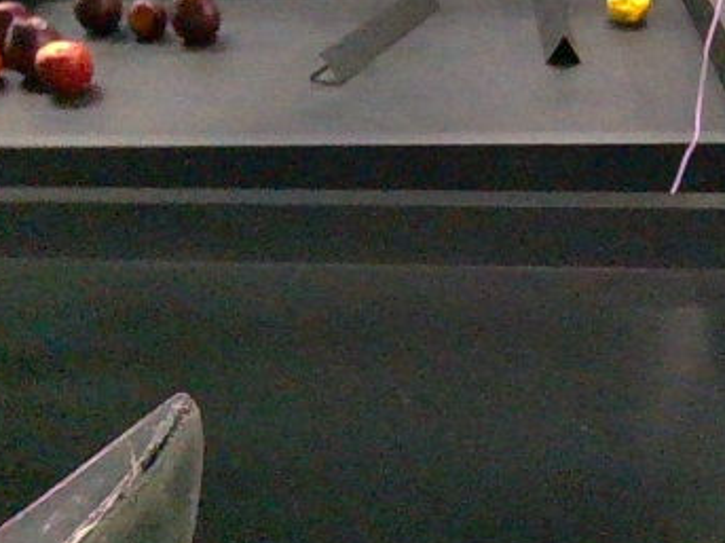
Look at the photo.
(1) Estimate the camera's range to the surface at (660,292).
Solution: I'd estimate 75.7 centimeters.
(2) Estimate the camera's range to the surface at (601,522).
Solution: I'd estimate 55.7 centimeters.
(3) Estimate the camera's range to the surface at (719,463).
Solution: I'd estimate 58.9 centimeters.
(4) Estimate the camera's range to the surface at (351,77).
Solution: I'd estimate 119.6 centimeters.
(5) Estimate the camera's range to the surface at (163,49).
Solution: I'd estimate 133.9 centimeters.
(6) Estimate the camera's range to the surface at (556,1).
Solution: I'd estimate 129.7 centimeters.
